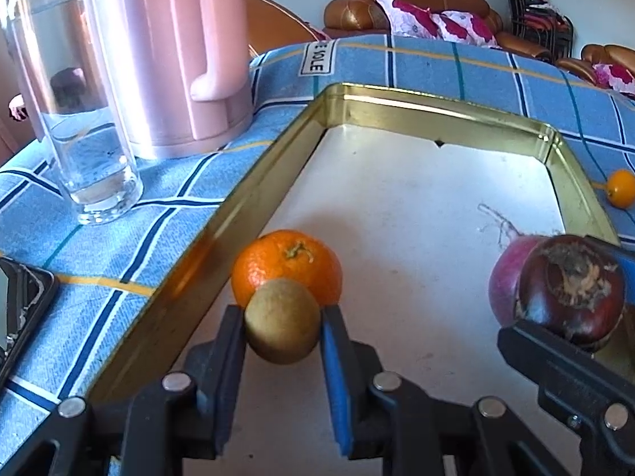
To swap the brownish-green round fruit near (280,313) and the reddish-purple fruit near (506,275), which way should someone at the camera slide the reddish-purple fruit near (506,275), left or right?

Left.

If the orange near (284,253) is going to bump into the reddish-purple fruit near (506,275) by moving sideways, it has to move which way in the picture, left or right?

Right.

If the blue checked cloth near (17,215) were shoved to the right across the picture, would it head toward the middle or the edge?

The middle.

